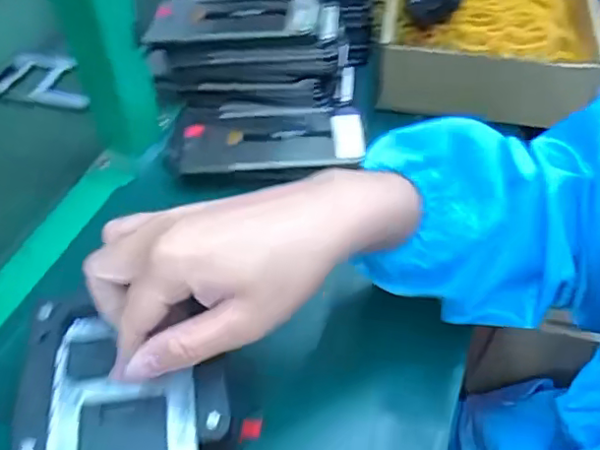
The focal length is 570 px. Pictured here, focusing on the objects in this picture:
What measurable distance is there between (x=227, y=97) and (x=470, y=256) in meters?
0.31

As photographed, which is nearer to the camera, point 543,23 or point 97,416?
point 97,416

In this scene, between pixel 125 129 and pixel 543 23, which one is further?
pixel 543 23

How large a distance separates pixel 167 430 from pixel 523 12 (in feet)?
1.60

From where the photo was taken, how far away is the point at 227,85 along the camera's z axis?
21.32 inches

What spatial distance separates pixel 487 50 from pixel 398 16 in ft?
0.32

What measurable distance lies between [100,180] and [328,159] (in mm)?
201

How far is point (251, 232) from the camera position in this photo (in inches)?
11.13

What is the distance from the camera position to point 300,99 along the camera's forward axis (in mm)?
536

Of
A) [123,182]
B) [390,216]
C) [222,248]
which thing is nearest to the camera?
[222,248]

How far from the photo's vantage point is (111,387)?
30.7 centimetres

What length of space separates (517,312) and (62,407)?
28.2 cm

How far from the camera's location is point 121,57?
1.497ft

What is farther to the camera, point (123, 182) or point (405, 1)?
point (405, 1)

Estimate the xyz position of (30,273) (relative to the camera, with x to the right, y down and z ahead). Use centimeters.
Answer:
(-20.2, 3.6, 42.5)

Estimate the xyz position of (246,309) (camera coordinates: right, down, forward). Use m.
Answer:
(-0.026, 0.041, 0.277)

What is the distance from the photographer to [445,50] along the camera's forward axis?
514mm

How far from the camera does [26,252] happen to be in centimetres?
44.7

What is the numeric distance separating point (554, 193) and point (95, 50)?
0.34 meters

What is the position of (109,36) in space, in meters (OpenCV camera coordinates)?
(-0.143, -0.141, 0.435)

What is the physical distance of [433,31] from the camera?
1.729 ft

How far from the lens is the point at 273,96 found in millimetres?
536

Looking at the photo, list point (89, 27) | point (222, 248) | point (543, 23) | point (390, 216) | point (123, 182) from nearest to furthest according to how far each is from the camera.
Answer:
point (222, 248)
point (390, 216)
point (89, 27)
point (123, 182)
point (543, 23)
